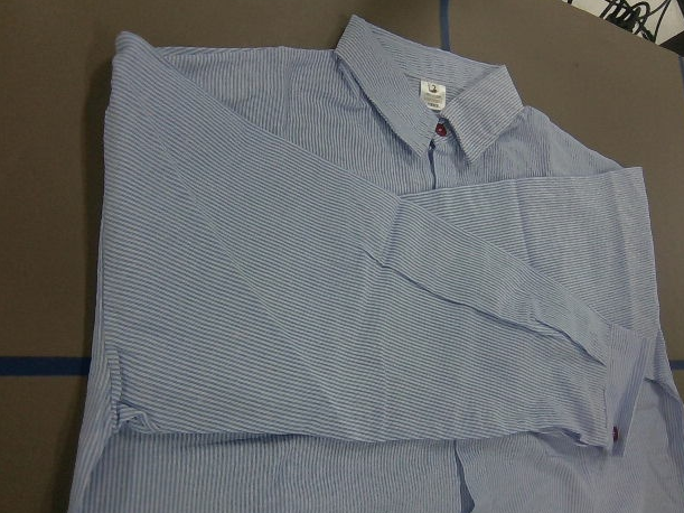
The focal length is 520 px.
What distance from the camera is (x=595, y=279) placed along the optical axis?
1.647 ft

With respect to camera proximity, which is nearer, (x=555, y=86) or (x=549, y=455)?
(x=549, y=455)

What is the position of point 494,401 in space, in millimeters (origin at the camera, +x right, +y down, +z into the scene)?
(119, 114, 408)

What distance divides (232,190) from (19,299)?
13.9 cm

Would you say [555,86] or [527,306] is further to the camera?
[555,86]

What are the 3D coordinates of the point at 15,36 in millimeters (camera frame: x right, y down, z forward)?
(-191, -129, 303)

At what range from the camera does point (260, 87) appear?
0.373 metres

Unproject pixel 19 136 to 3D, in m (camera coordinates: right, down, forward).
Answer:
(-0.182, -0.068, 0.292)

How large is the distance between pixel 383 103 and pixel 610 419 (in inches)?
13.39

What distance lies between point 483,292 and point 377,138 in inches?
5.98

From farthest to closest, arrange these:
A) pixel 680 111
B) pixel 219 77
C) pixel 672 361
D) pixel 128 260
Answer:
pixel 680 111 > pixel 672 361 > pixel 219 77 > pixel 128 260

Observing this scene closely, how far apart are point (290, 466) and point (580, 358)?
285 millimetres

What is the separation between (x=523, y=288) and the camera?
0.451 m

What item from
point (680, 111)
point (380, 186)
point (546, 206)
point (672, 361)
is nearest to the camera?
point (380, 186)

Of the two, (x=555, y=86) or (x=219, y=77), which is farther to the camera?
(x=555, y=86)

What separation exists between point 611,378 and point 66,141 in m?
0.479

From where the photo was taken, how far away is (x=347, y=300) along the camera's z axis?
36.8cm

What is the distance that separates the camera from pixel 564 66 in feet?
1.838

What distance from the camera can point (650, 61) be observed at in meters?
0.650

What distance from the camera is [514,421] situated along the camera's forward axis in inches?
16.12

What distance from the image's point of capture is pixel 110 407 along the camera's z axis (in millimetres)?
279

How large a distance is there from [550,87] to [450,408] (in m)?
0.351

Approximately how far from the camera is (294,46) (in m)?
0.400
